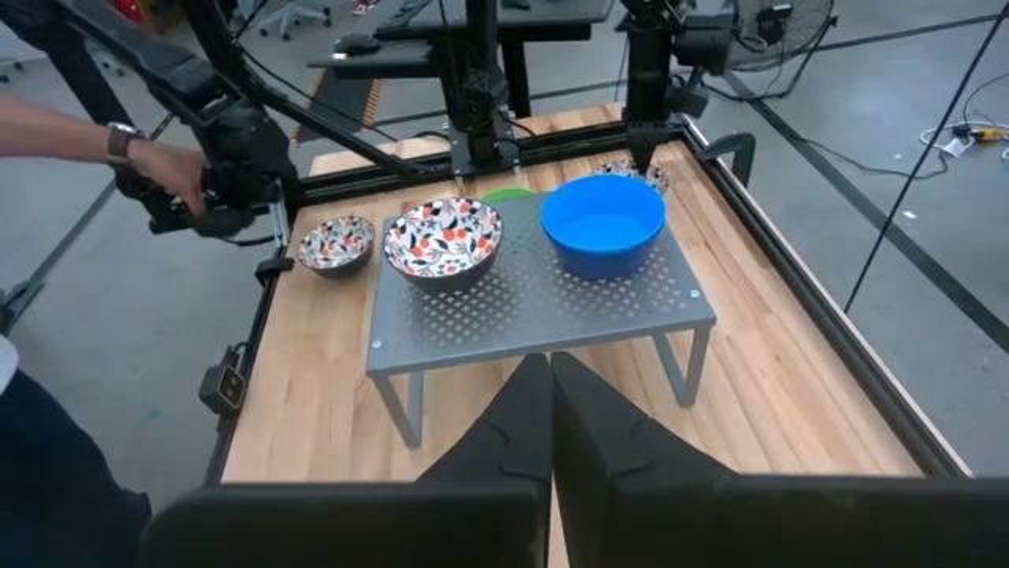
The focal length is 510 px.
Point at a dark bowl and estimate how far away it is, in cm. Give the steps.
Position in the image: (443, 239)
Endpoints: (385, 244), (500, 244)
Size in the image = 500 - 385 = 115 px
Physical size: about 11.5 cm
Distance from the camera = focal length * physical size / size in the image = 510 * 11.5 / 115 = 51.0 cm
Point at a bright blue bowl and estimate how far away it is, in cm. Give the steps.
Position in the image: (604, 210)
Endpoints: (543, 227), (661, 227)
Size in the image = 661 - 543 = 118 px
Physical size: about 11.4 cm
Distance from the camera = focal length * physical size / size in the image = 510 * 11.4 / 118 = 49.3 cm
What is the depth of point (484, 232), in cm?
51.9
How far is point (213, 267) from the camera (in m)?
2.201
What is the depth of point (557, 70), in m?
3.056
